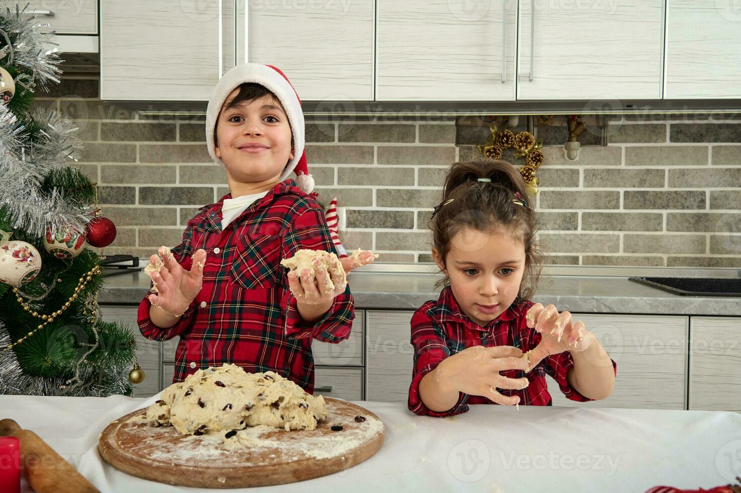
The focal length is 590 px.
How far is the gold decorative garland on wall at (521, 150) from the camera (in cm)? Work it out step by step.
Edge pixels: (478, 145), (536, 193)
Real size ≈ 27.6 cm
Size in the image = √((536 - 478)² + (193 - 145)²) = 75 px
Depth = focal length · real size / size in the image = 590 · 27.6 / 75 = 217.1 cm
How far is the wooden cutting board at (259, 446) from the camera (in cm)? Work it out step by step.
Edge pixels: (99, 453), (385, 437)
Real size ≈ 32.6 cm
Size in the image = √((385 - 99)² + (453 - 437)²) = 286 px
Depth = focal length · real size / size in the image = 590 · 32.6 / 286 = 67.3 cm
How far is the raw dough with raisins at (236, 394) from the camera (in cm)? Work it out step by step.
Edge pixels: (145, 412), (326, 406)
Real size ≈ 23.6 cm
Size in the image = √((326 - 145)² + (412 - 406)²) = 181 px
Depth = focal length · real size / size in the image = 590 · 23.6 / 181 = 76.9 cm
